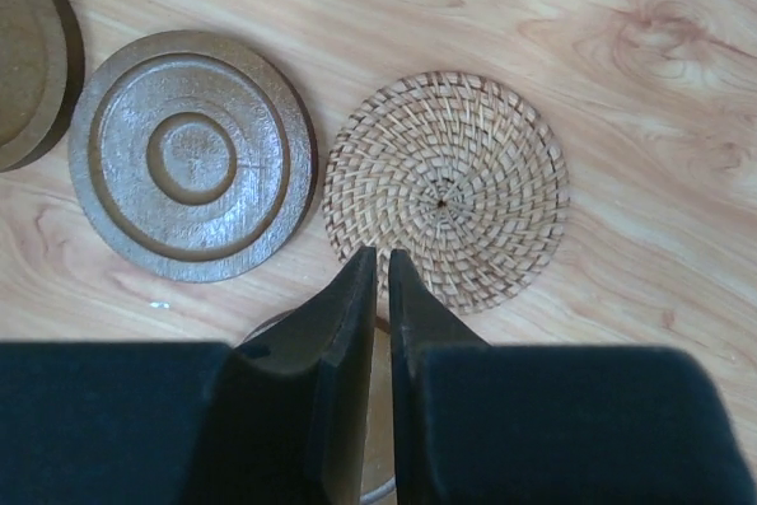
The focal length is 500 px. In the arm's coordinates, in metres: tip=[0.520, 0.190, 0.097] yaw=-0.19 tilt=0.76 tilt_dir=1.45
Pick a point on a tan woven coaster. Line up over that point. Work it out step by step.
Tan woven coaster: pixel (448, 167)
Spot straight below the gripper: (398, 224)
Offset right in the image ≈ 0.022 m
Offset up in the image ≈ 0.026 m
Image right, in the arm's axes = (cos(yaw), sin(yaw)) = (cos(-0.19), sin(-0.19)) = (0.982, -0.189)
Image up, in the arm's axes = (-sin(yaw), cos(yaw)) = (0.189, 0.982)
Move = offset right * image right + offset up * image up = 0.022 * (0.982, -0.189) + 0.026 * (0.189, 0.982) = (0.027, 0.021) m
Goal = tip + move = (0.520, 0.190) + (0.027, 0.021) = (0.547, 0.211) m
Length of the move = sqrt(0.027^2 + 0.021^2) = 0.034 m
Lined up before the move (within 0.02 m)? 0.034 >= 0.02, so no
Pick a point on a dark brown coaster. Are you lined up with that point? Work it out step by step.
Dark brown coaster: pixel (194, 145)
Spot straight below the gripper: (398, 224)
Offset right in the image ≈ -0.090 m
Offset up in the image ≈ 0.034 m
Image right, in the arm's axes = (cos(yaw), sin(yaw)) = (cos(-0.19), sin(-0.19)) = (0.982, -0.189)
Image up, in the arm's axes = (-sin(yaw), cos(yaw)) = (0.189, 0.982)
Move = offset right * image right + offset up * image up = -0.090 * (0.982, -0.189) + 0.034 * (0.189, 0.982) = (-0.082, 0.050) m
Goal = tip + move = (0.520, 0.190) + (-0.082, 0.050) = (0.438, 0.240) m
Length of the move = sqrt((-0.082)^2 + 0.050^2) = 0.096 m
Lined up (within 0.02 m)? 0.096 >= 0.02, so no
